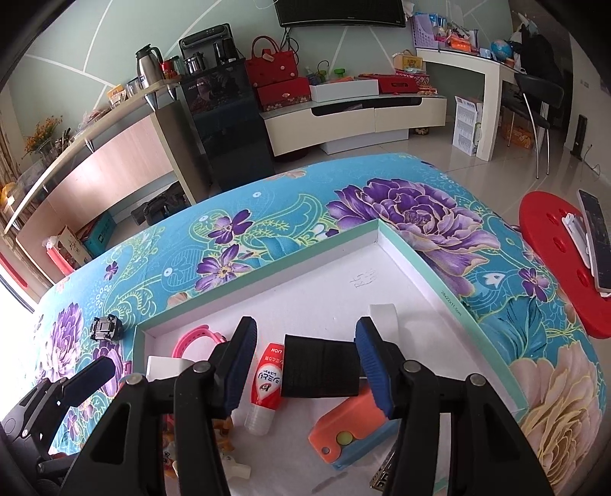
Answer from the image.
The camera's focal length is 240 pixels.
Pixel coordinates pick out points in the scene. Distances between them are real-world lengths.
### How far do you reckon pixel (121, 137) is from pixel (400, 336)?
about 155 centimeters

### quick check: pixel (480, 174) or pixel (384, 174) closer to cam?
pixel (384, 174)

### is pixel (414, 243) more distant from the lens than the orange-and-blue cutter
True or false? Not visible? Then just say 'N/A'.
true

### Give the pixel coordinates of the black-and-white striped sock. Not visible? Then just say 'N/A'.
N/A

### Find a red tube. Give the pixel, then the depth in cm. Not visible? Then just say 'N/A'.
(265, 378), 16 centimeters

